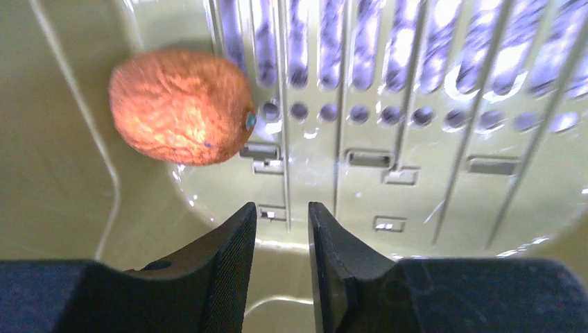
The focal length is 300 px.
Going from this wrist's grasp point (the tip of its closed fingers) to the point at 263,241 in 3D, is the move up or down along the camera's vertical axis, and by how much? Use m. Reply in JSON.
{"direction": "down", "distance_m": 0.032}

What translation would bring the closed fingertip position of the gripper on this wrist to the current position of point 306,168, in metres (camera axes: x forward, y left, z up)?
(0.030, -0.013, 0.020)

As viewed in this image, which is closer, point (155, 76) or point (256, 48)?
point (155, 76)

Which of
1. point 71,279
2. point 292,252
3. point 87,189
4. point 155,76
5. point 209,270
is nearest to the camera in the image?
point 71,279

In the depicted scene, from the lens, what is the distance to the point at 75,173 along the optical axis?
0.454 ft

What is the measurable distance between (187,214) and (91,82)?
99 millimetres

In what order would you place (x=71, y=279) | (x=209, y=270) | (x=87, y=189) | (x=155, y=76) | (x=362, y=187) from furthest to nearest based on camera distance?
1. (x=362, y=187)
2. (x=87, y=189)
3. (x=155, y=76)
4. (x=209, y=270)
5. (x=71, y=279)

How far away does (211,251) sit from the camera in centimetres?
8.4

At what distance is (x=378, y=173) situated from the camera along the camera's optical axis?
0.17m

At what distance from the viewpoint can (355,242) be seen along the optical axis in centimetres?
9.2

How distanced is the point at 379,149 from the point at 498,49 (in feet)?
0.22

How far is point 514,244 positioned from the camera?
18.3cm

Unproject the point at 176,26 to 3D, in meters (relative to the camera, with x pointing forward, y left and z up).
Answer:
(0.145, 0.058, 0.070)

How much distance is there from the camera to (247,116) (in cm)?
13.7

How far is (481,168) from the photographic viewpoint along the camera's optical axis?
0.522 ft

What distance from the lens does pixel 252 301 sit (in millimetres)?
185

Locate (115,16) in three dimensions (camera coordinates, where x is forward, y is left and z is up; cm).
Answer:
(14.2, 8.7, 7.4)

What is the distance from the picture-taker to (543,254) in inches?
6.92

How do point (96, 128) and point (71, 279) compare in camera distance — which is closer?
point (71, 279)

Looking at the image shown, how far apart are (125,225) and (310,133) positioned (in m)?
0.11

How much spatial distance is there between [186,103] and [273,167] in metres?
0.07

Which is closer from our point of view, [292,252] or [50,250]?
[50,250]

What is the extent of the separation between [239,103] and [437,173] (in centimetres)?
11.3

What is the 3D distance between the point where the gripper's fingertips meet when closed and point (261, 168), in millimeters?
42

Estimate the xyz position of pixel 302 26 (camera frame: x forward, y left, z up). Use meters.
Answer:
(0.137, -0.003, 0.066)

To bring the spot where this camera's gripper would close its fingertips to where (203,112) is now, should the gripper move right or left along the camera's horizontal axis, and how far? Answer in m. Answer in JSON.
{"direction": "left", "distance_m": 0.031}
